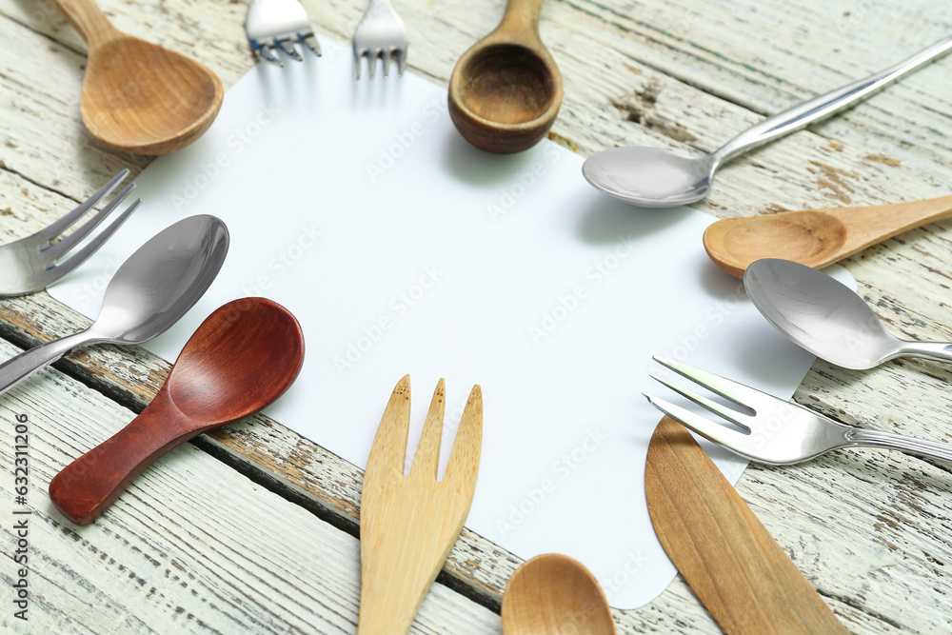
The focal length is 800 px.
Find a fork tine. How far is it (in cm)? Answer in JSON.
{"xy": [717, 384], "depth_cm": 28.3}
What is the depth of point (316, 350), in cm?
29.4
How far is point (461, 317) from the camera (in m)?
0.301
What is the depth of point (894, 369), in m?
0.299
